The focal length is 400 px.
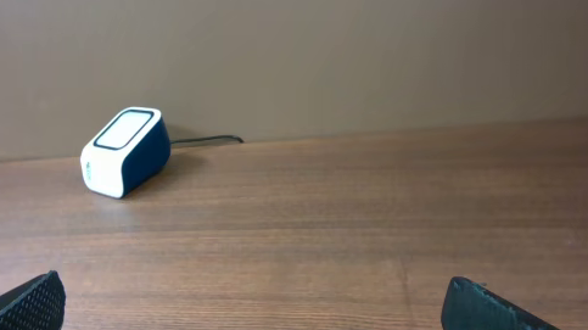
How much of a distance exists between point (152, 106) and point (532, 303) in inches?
21.38

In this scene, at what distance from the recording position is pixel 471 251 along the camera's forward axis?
1.232 ft

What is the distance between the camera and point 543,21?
0.535 m

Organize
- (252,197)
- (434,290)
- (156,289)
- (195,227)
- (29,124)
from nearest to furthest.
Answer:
1. (434,290)
2. (156,289)
3. (195,227)
4. (252,197)
5. (29,124)

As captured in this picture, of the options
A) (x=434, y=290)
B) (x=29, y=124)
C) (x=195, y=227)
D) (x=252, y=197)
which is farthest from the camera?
(x=29, y=124)

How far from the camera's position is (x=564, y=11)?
52.8 centimetres

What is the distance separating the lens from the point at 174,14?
1.782 ft

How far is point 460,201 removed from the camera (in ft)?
1.461

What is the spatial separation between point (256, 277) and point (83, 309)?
6.33 inches

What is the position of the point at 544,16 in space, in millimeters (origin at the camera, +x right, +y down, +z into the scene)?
(320, -191, 531)

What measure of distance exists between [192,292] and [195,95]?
0.342 m

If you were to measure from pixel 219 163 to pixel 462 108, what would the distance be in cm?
36.3

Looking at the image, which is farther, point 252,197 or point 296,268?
point 252,197

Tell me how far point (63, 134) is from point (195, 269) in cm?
43.7

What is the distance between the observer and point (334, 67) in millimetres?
575

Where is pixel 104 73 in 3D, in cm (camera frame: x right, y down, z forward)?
(-30.1, -14.5, 59.3)

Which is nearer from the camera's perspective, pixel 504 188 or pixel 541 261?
pixel 541 261

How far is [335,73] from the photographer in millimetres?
579

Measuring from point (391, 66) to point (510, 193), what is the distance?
0.753 ft

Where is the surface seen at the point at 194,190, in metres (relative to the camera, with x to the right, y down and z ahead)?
(-0.134, 0.034, 0.520)

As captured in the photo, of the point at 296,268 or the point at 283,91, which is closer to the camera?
the point at 296,268

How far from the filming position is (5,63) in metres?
0.589

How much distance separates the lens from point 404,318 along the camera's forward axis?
0.316m
